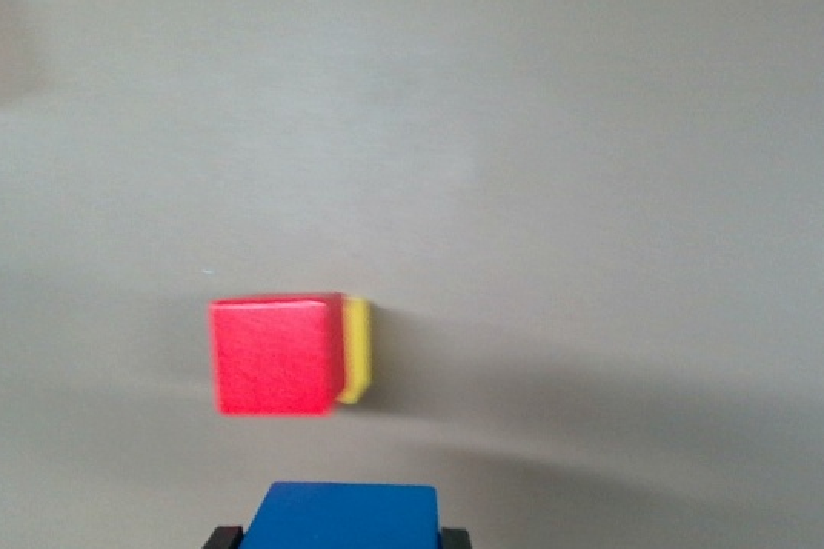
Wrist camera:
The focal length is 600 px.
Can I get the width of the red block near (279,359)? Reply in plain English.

A grasp on the red block near (279,359) requires a jaw opening of about 5.3 cm.

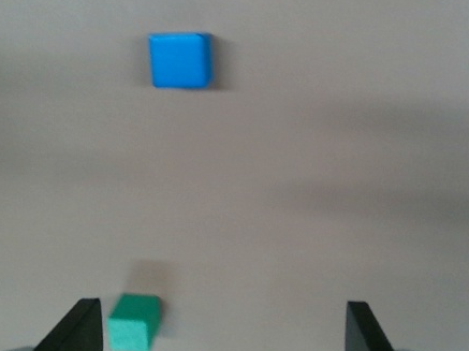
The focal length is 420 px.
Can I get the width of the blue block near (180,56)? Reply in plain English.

A grasp on the blue block near (180,56) requires a jaw opening of about 5.6 cm.

